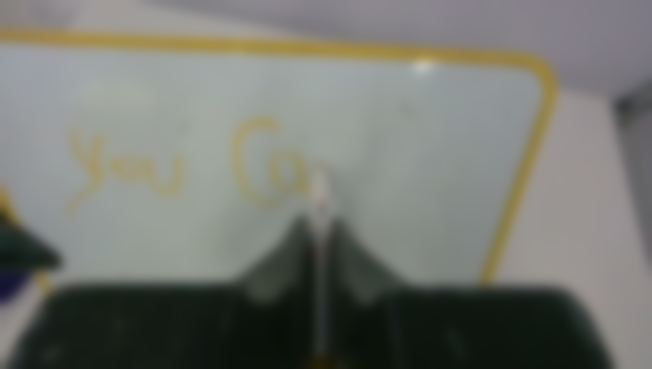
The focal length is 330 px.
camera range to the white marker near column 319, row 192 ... 17.3 cm
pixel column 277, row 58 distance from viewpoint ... 18.2 cm
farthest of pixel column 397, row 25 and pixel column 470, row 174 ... Pixel column 397, row 25
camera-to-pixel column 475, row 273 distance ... 24.1 cm
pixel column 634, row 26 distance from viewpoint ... 44.7 cm
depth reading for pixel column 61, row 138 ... 20.6 cm
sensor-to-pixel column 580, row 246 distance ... 40.5 cm
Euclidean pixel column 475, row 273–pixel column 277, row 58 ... 20.0 cm
